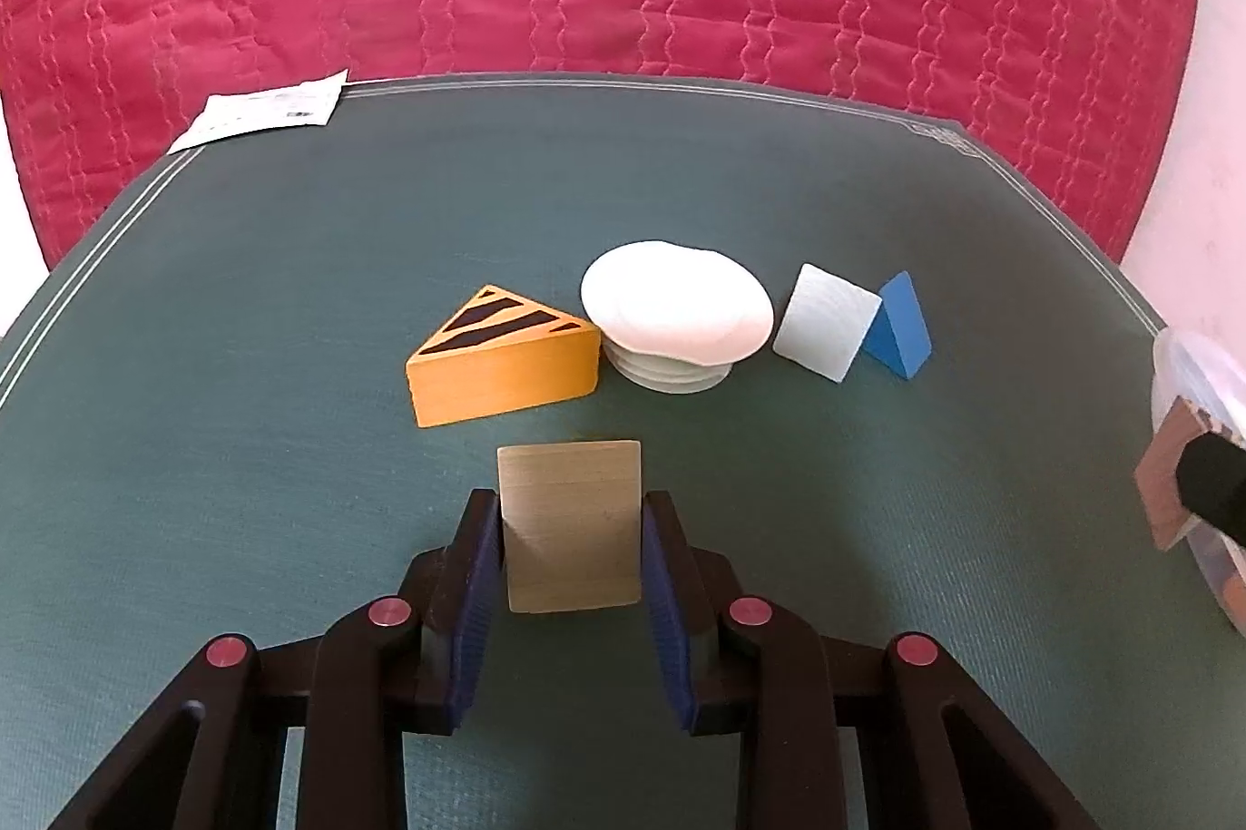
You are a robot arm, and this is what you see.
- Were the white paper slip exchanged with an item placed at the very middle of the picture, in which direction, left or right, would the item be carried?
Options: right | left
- left
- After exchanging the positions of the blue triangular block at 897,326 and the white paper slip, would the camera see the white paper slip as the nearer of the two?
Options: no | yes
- yes
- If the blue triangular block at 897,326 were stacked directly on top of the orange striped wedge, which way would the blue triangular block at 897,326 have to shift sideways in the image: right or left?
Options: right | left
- left
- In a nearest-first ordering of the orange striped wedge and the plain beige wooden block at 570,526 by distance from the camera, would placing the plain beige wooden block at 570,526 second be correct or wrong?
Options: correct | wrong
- wrong
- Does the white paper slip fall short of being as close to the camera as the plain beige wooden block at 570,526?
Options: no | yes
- yes
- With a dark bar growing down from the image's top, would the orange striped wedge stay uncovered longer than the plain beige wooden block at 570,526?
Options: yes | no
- no
